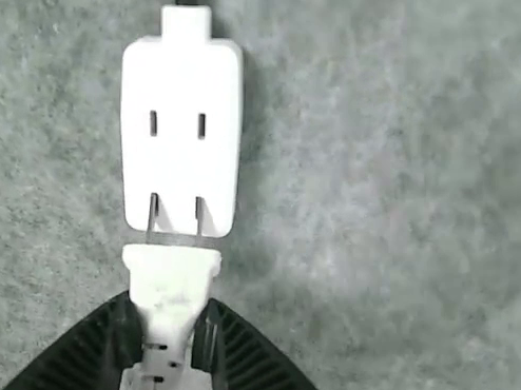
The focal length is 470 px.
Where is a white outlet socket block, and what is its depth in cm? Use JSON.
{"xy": [181, 75], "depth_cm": 11.8}
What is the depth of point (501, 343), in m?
0.15
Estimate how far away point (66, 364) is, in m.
0.10
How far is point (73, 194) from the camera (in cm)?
15.6
